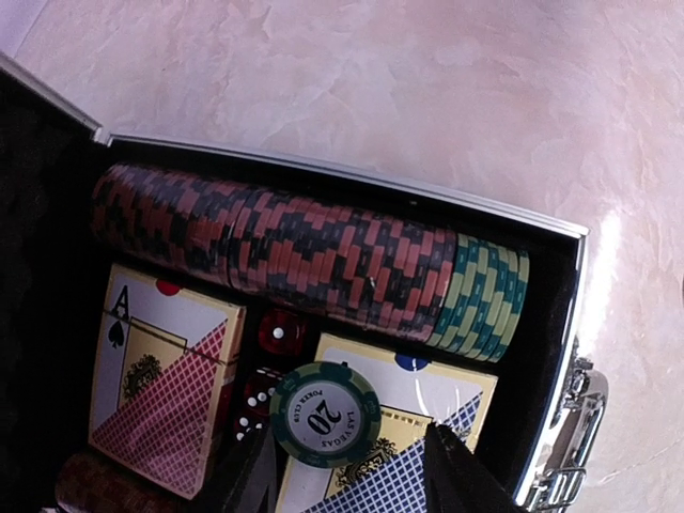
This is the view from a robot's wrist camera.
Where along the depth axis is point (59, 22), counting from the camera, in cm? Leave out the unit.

21.1

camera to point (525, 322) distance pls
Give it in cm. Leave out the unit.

11.8

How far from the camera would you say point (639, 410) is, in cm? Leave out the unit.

13.0

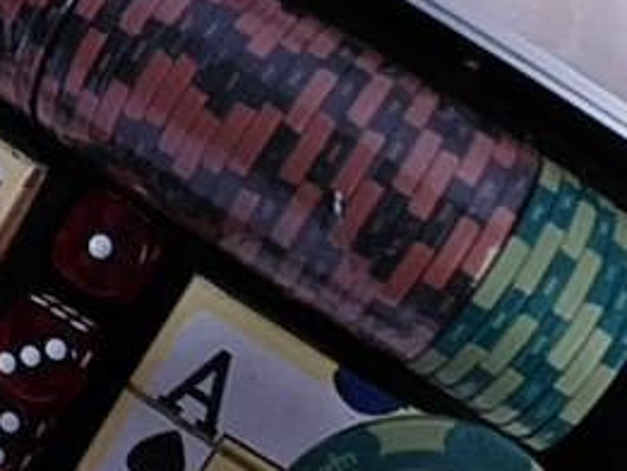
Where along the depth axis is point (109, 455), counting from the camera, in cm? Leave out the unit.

13.4

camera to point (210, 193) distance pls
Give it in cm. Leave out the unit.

11.9

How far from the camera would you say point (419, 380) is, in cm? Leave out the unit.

13.3

